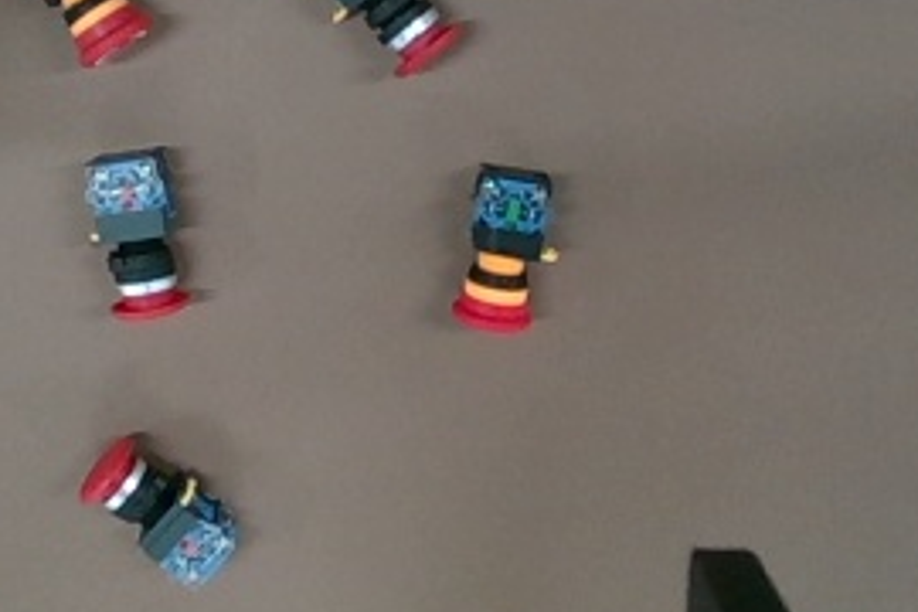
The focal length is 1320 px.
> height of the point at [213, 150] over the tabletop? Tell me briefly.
Its height is 0.000 meters.
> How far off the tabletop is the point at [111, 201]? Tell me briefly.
Its height is 0.031 meters.
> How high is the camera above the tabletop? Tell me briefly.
The camera is at 0.621 meters.
